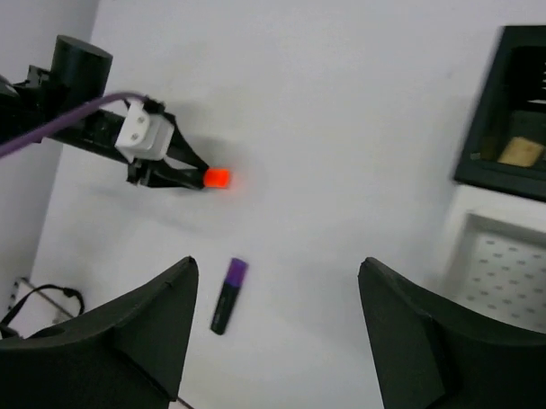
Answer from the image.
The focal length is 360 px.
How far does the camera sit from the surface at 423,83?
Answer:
I'd say 38.1 centimeters.
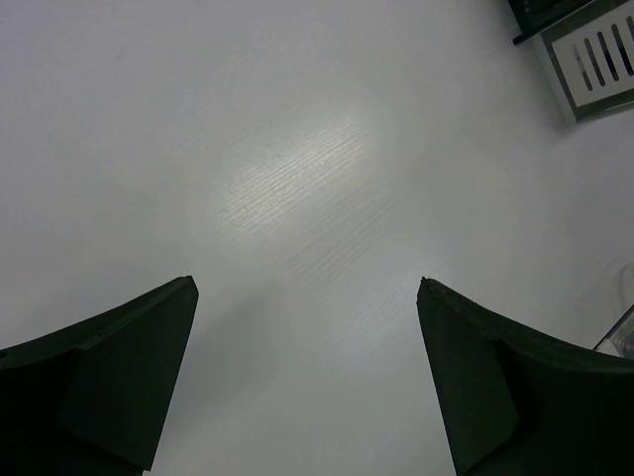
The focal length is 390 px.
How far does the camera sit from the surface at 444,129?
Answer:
I'd say 39.6 centimeters.
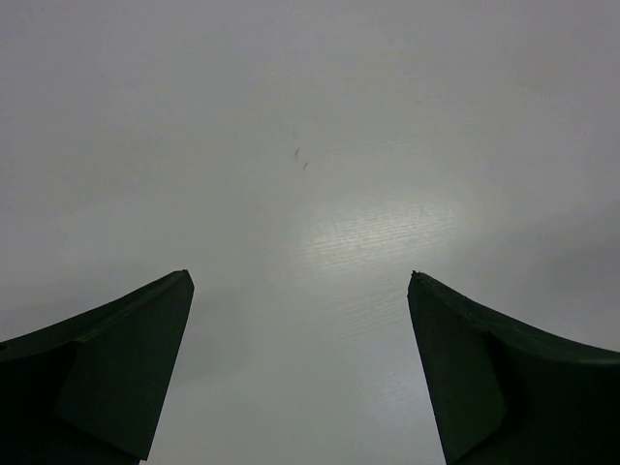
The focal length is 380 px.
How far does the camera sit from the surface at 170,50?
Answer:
I'd say 41.3 centimeters.
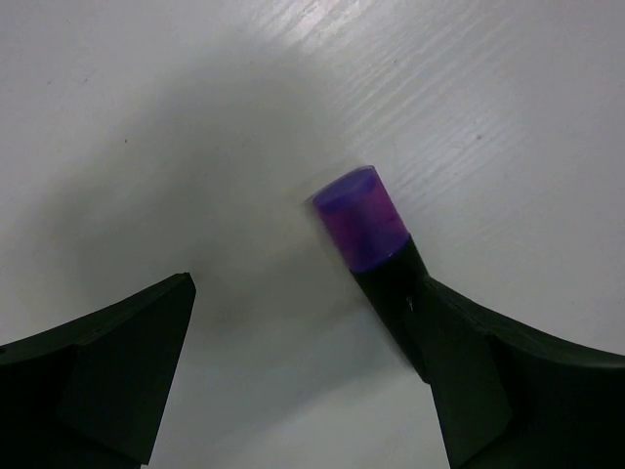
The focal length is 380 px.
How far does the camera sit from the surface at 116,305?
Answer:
I'd say 10.7 centimeters.
